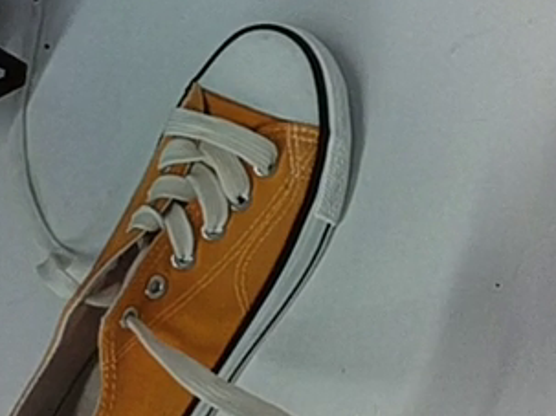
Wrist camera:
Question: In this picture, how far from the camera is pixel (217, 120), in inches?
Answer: 10.0 inches.

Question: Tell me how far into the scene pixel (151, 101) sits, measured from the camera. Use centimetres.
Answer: 34.2 centimetres.

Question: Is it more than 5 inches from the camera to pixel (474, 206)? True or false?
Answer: True.

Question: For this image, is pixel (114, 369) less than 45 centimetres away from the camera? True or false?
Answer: True.

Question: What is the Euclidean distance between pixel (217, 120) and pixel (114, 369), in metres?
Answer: 0.108 metres.

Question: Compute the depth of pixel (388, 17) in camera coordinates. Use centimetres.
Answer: 30.4 centimetres.

